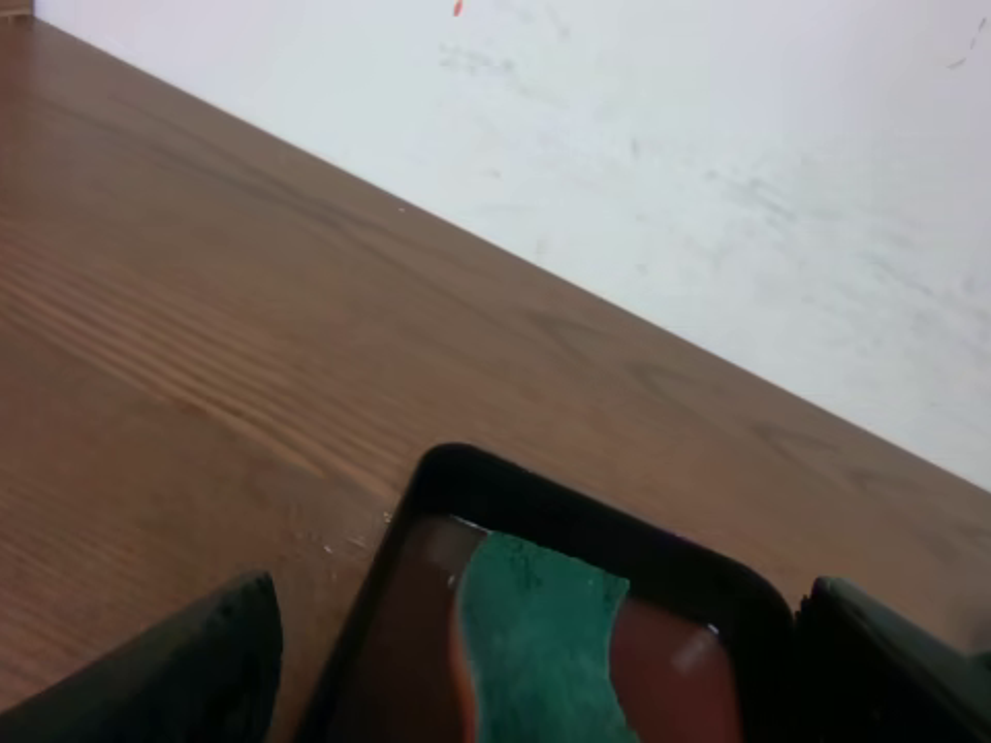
(1) Does the end effector need a leftward or rightward shift to align with the small rectangular brown tray at pixel (579, 506)?
Solution: Right
(2) I need to know whether the sponge at pixel (537, 640) is less than 10 cm from the hand's fingertips.
Solution: No
(3) how far forward must the claw go to be level with the small rectangular brown tray at pixel (579, 506)
Solution: 16.8 cm
